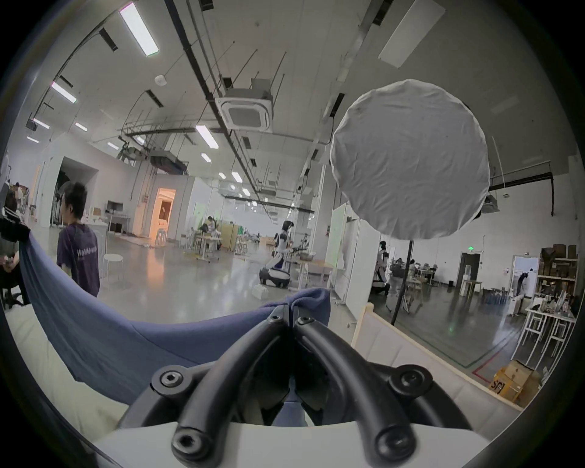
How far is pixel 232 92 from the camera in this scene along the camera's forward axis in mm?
2252

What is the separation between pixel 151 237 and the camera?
5.64 metres

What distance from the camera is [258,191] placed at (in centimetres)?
739.9

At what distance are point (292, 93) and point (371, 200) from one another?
4783mm

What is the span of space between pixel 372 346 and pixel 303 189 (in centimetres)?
721.2

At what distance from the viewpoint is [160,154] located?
470.7 centimetres

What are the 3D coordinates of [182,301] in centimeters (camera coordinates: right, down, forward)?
(-161.5, 98.4, 208.9)

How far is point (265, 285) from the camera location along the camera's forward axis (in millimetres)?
3682

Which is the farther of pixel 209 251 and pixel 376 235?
pixel 209 251

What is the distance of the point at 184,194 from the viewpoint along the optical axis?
6033 millimetres

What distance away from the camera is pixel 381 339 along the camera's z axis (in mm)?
605

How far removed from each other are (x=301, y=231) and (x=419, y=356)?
688.2cm

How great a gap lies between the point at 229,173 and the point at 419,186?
8055 millimetres

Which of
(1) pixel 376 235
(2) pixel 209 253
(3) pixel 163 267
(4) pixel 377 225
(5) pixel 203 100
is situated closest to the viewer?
(4) pixel 377 225

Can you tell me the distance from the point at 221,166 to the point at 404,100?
812.9 cm

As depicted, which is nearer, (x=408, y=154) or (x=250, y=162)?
(x=408, y=154)

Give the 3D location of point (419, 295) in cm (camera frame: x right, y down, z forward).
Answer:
(346.4, 167.6, 372.3)

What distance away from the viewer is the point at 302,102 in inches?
160.67

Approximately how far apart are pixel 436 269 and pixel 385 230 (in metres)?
8.38

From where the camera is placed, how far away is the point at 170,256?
434.7 cm

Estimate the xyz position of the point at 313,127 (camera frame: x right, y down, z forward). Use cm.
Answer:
(68.2, -361.1, 512.2)

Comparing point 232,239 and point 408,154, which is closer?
point 408,154

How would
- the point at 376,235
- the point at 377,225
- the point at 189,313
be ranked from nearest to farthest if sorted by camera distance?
1. the point at 377,225
2. the point at 189,313
3. the point at 376,235
